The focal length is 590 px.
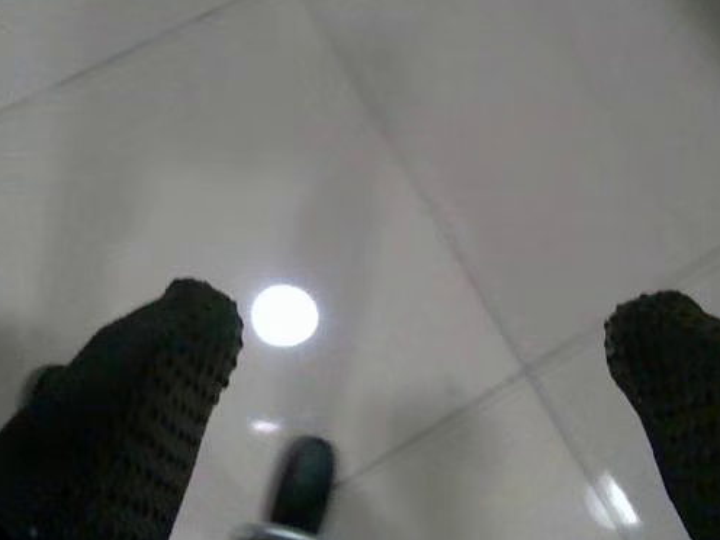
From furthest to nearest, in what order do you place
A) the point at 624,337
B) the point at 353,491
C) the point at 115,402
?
the point at 353,491
the point at 624,337
the point at 115,402

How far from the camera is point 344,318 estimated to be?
66.0 centimetres

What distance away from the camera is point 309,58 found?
706 mm

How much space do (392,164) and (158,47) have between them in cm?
31.6

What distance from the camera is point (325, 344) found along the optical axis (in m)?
0.66

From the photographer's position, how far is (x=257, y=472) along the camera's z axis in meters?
0.64

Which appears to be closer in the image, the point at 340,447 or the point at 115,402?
the point at 115,402

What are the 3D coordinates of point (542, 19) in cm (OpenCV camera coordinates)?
(25.2, -34.6, 79.1)

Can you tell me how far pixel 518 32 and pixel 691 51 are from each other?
0.26 metres

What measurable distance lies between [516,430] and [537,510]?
89 millimetres

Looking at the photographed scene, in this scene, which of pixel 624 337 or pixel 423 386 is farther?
pixel 423 386

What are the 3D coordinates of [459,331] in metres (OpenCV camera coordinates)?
(0.113, 0.070, 0.664)

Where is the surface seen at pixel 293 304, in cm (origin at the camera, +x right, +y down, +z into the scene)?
(-7.3, 3.8, 66.0)

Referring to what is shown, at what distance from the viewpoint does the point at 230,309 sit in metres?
0.10

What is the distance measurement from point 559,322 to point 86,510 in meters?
0.66

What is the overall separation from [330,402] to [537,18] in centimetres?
58.4

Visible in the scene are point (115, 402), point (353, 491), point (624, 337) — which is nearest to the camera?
point (115, 402)

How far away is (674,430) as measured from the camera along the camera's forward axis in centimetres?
8.3

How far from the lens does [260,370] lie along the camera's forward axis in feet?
2.13

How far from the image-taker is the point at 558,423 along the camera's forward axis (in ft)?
2.15

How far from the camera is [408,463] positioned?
2.110 feet

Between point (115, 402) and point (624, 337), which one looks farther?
point (624, 337)

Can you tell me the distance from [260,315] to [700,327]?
23.51 inches
